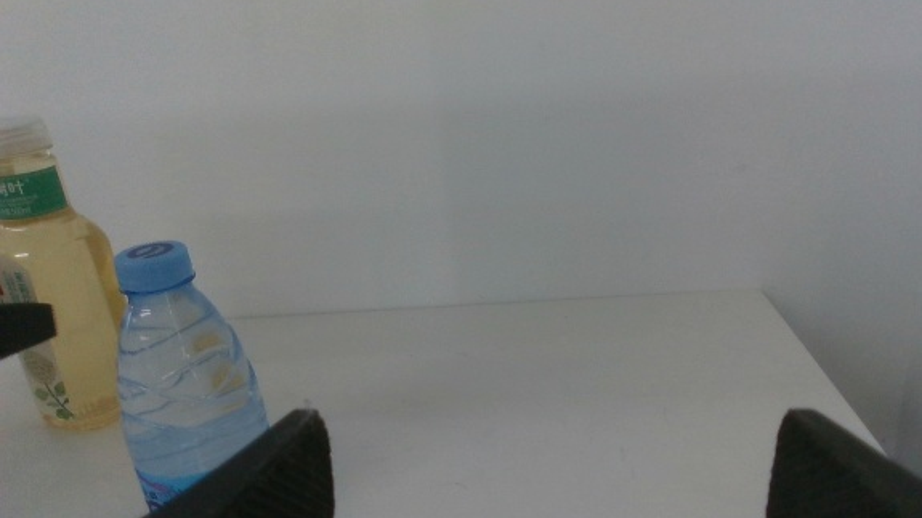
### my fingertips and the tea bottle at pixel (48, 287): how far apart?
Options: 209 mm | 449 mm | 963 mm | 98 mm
449 mm

